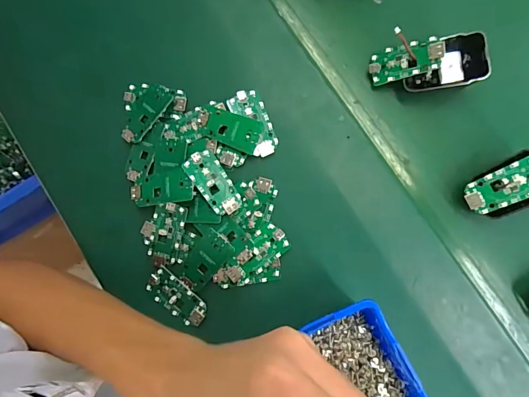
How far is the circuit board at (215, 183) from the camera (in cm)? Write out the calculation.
Edges: (192, 153), (234, 211)
Real size ~ 6.7 cm
Size in the image = sqrt((234 - 192)**2 + (211 - 153)**2) = 72 px
Focal length ~ 360 px
Distance from the camera = focal length * real size / size in the image = 360 * 6.7 / 72 = 33.5 cm
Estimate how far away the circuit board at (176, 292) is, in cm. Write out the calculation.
Edges: (150, 275), (203, 320)
Real size ~ 6.7 cm
Size in the image = sqrt((203 - 150)**2 + (320 - 275)**2) = 70 px
Distance from the camera = focal length * real size / size in the image = 360 * 6.7 / 70 = 34.5 cm
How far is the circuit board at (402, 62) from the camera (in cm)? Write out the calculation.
Edges: (368, 70), (445, 50)
Real size ~ 7.3 cm
Size in the image = sqrt((445 - 368)**2 + (70 - 50)**2) = 80 px
Distance from the camera = focal length * real size / size in the image = 360 * 7.3 / 80 = 32.9 cm
